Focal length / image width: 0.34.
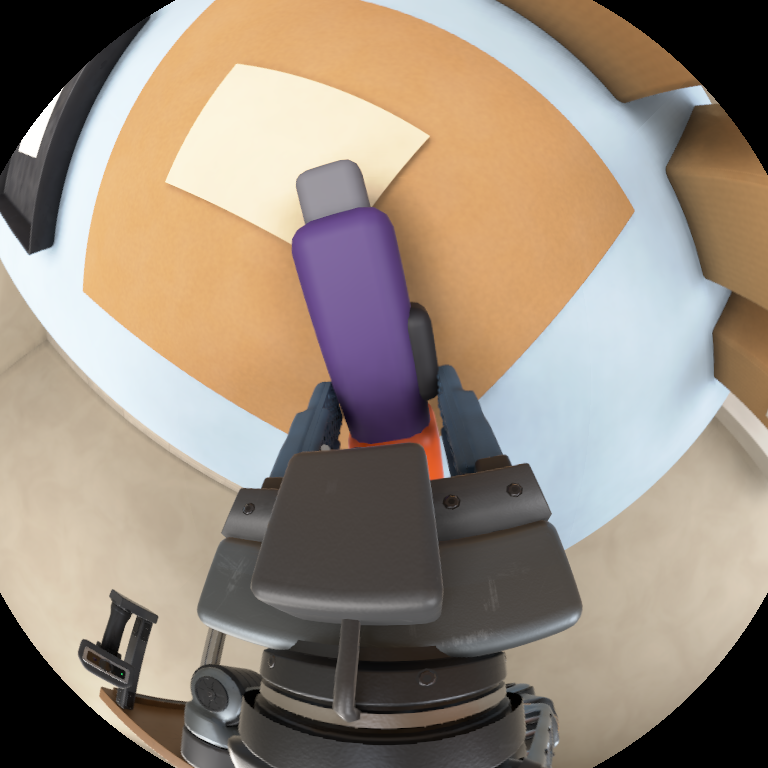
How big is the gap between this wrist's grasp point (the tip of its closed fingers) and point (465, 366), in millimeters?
91

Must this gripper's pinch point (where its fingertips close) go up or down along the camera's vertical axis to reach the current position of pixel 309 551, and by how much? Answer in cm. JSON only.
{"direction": "down", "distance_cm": 2.2}

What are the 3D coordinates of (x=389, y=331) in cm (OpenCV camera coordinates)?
(0.3, -2.5, 12.2)

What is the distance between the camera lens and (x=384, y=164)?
131mm

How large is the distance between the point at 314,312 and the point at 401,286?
43 mm

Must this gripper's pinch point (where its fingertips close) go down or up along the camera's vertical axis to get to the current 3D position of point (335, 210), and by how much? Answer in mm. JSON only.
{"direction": "up", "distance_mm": 87}

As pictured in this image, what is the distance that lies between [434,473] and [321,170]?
186 millimetres

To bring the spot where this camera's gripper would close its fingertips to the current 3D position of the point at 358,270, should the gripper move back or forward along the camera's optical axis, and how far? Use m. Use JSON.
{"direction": "back", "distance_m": 0.049}

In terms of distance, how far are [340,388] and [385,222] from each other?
87mm

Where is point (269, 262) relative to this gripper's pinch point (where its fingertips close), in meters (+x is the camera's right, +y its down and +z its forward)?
(-0.088, -0.097, 0.013)

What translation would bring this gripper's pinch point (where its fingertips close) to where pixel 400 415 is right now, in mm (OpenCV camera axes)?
(8, 12, -14)

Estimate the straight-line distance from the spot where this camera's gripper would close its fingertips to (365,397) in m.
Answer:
0.022

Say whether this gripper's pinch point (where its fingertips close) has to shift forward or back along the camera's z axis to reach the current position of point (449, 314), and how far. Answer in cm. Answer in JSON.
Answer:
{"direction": "forward", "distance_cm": 3.4}

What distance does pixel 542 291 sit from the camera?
6.98 inches

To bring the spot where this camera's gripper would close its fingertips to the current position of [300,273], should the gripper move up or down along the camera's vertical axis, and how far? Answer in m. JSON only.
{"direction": "up", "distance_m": 0.058}

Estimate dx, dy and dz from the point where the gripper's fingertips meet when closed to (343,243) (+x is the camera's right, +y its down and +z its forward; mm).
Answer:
(-19, -67, -55)

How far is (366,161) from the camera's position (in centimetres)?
13.0

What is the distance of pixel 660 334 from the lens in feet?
0.619

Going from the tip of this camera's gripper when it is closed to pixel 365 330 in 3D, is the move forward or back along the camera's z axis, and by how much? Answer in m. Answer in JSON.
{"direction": "back", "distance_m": 0.036}

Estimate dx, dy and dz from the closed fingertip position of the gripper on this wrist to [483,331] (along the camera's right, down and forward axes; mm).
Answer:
(78, -48, 40)
